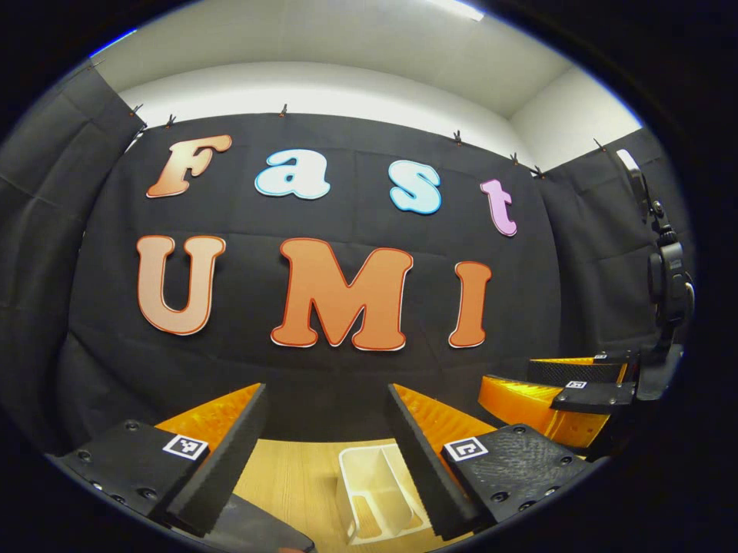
In camera coordinates, point (235, 154) has a depth of 0.616 m.
The segment joining point (164, 230) and point (414, 350) has a length of 0.826 m.
Measured from the camera, the closer of point (370, 461) and point (446, 125) is point (370, 461).
The depth at point (414, 350) is 0.651 m.
Point (144, 217) sits 0.496 m from the camera.
Measured from the camera, point (164, 230) is 0.519 m away.
The range from the camera to point (214, 286) is 0.559 m.
